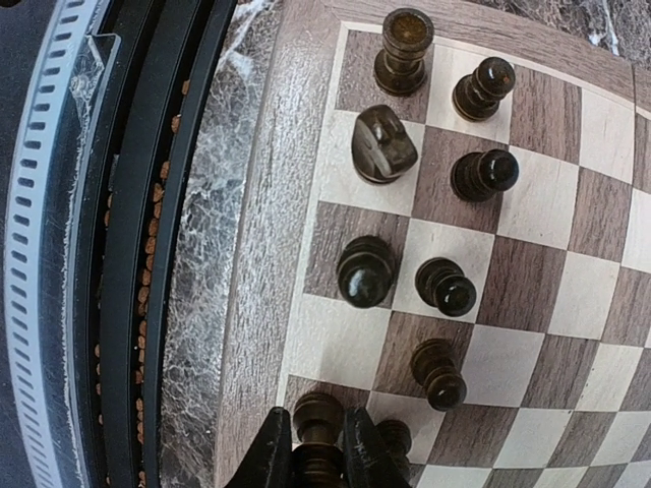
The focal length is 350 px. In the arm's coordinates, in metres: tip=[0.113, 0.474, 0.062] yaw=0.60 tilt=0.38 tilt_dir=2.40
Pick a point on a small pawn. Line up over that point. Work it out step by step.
Small pawn: at (478, 94)
Where the gripper would land: (317, 421)
Gap right in the picture ≈ 0.046 m
Gap up in the picture ≈ 0.095 m
Picture right, in the arm's axes = (cos(yaw), sin(yaw)) = (cos(0.60), sin(0.60)) = (0.825, 0.565)
Picture up, in the arm's axes = (-sin(yaw), cos(yaw)) = (-0.565, 0.825)
Move = gap right × picture right + gap up × picture up = 0.046 × (0.825, 0.565) + 0.095 × (-0.565, 0.825) = (-0.016, 0.104) m
Goal = tip + move = (0.113, 0.474) + (-0.016, 0.104) = (0.097, 0.578) m
Distance to move = √((-0.016)² + 0.104²) = 0.105 m
Lined up to begin with (within 0.02 m)? 0.105 ≥ 0.02, so no
